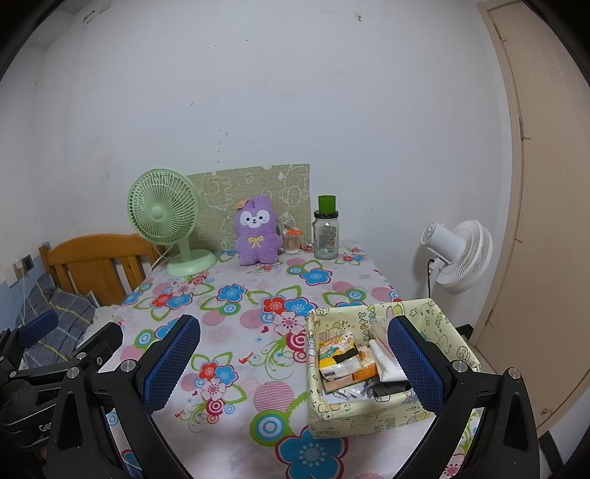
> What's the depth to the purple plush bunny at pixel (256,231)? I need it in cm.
Maybe 66.9 cm.
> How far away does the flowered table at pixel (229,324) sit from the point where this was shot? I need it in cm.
Approximately 42.9 cm.
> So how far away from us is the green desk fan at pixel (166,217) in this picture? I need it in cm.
Roughly 52.3 cm from the viewpoint.
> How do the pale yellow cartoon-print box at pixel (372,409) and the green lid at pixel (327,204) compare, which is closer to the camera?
Going with the pale yellow cartoon-print box.
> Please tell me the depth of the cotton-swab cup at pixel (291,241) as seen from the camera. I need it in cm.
Roughly 72.7 cm from the viewpoint.
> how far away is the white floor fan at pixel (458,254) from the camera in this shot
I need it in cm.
The depth is 64.9 cm.
